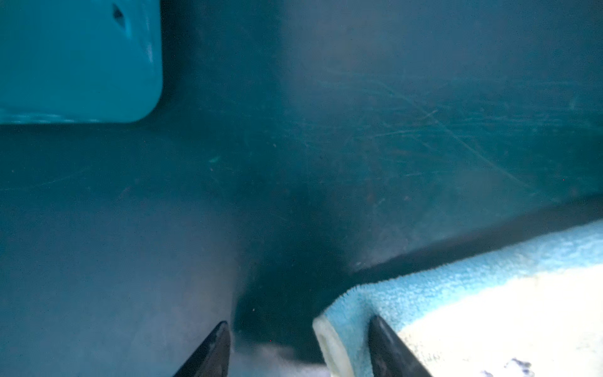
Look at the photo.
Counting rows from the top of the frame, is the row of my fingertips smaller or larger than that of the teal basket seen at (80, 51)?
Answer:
Larger.
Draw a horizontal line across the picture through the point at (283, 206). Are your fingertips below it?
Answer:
Yes.
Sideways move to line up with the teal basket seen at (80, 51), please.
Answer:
Left 5.4 cm.
